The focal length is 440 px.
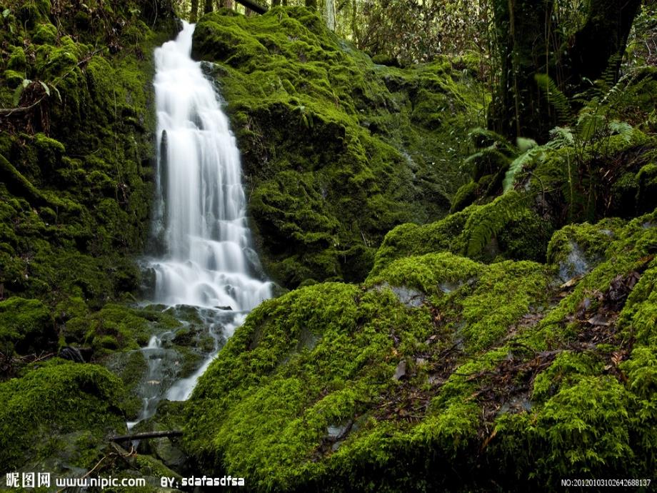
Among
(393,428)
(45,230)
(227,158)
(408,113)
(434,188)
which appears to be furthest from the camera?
(408,113)

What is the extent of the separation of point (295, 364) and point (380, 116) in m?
11.9

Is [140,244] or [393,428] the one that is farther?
[140,244]

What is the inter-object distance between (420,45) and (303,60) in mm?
4048

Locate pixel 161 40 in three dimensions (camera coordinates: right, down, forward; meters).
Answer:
(-4.55, -5.63, 12.14)

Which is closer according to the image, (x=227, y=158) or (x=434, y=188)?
(x=227, y=158)

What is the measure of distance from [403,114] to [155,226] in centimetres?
860

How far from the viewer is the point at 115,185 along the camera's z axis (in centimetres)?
819

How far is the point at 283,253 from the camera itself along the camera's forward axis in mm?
9633

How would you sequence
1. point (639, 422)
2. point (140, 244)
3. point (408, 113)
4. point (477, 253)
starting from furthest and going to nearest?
point (408, 113), point (140, 244), point (477, 253), point (639, 422)

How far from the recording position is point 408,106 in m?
14.4

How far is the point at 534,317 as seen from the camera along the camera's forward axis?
88.9 inches

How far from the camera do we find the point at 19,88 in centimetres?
663

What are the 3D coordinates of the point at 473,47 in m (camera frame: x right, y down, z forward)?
(4.06, -5.56, 12.43)

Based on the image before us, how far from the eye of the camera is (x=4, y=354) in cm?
439

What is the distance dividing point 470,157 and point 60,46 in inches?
320

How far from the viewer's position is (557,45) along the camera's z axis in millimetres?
4969

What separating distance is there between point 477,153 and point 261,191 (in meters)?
6.11

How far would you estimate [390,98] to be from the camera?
1416 centimetres

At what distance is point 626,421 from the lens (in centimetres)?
132

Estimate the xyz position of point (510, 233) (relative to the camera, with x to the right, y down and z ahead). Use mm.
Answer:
(1533, -105, 3734)

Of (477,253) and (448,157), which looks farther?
(448,157)

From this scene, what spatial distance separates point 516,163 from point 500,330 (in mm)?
1718
